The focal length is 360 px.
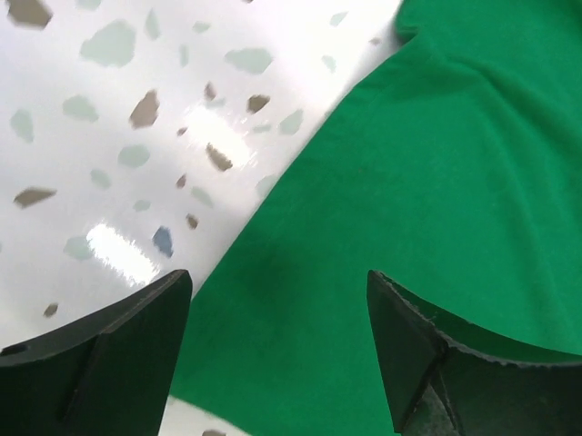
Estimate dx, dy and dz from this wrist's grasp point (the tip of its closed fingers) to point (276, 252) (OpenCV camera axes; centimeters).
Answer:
(-0.3, -0.7, 4.6)

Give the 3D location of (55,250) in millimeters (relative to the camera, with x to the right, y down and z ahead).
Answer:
(-120, 15, 175)

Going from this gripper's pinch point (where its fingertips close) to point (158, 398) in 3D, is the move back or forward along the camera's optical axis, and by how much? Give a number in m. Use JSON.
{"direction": "back", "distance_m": 0.037}

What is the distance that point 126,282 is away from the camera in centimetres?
18.1

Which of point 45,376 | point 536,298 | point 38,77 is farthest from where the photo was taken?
point 536,298

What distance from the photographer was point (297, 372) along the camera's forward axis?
196 mm

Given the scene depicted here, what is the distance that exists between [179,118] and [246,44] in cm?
5.4

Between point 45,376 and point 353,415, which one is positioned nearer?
point 45,376

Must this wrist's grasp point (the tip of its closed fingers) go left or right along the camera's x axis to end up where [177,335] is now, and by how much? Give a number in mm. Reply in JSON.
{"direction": "left", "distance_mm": 36}

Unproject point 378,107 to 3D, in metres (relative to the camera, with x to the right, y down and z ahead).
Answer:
(0.047, -0.065, 0.202)

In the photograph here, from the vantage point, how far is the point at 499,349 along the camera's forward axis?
69 mm

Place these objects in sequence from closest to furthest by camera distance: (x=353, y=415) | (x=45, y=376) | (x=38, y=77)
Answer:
1. (x=45, y=376)
2. (x=38, y=77)
3. (x=353, y=415)

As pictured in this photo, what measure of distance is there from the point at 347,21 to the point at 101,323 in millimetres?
196

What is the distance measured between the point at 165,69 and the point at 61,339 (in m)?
0.149

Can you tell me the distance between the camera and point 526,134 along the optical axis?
0.221m

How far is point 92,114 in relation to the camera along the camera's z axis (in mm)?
177

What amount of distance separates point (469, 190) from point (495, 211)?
22mm

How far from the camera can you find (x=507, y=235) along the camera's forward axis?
219 millimetres

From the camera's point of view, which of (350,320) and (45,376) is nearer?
(45,376)

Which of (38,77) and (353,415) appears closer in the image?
(38,77)

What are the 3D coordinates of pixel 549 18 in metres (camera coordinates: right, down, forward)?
(0.161, -0.129, 0.223)

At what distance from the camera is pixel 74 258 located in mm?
177

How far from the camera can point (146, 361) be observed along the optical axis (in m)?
0.102

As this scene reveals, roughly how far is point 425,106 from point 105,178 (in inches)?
7.12

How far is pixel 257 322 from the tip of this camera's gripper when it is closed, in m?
0.055

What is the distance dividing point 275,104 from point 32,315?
164mm

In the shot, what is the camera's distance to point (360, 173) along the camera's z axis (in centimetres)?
20.1
